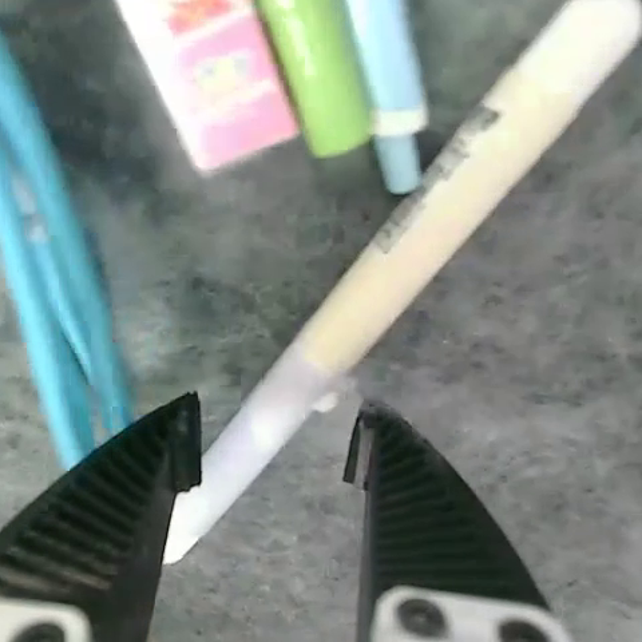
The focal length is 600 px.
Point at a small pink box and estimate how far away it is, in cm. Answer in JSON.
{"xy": [203, 47], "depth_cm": 7.8}
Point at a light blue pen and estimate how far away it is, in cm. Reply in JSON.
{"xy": [379, 20], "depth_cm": 8.0}
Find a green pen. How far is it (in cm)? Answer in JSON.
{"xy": [310, 34], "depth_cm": 7.6}
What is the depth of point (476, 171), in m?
0.093
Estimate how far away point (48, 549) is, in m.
0.087
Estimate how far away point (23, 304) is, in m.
0.106
